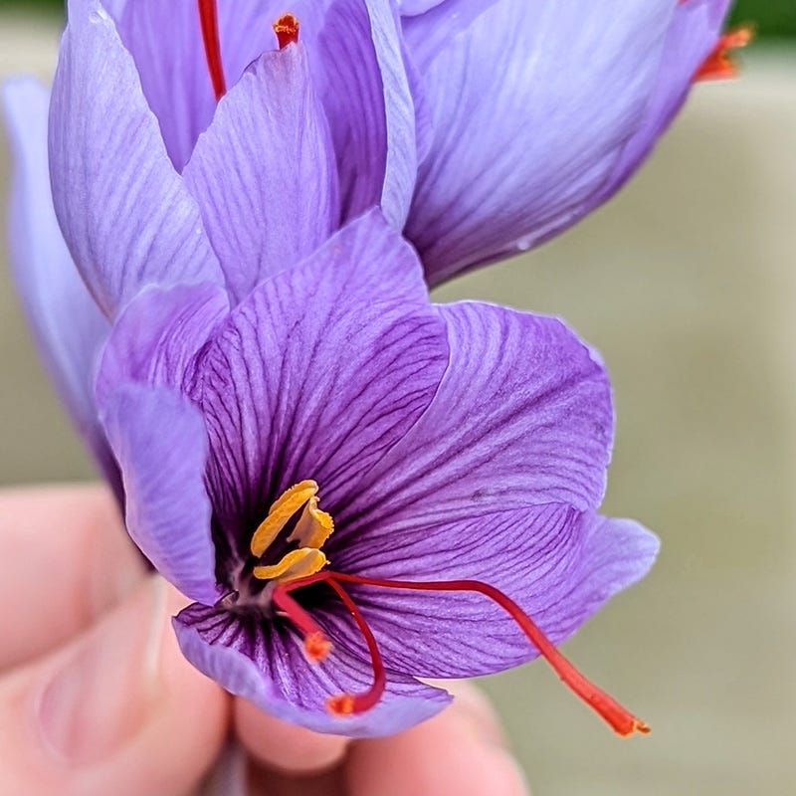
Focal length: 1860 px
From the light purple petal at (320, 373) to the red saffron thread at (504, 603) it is 2 centimeters.
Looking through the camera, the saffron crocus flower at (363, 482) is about 14 centimeters away.
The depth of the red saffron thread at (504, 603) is 13 centimeters.
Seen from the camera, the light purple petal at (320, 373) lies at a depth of 13 centimeters.
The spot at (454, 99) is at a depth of 14 centimeters.
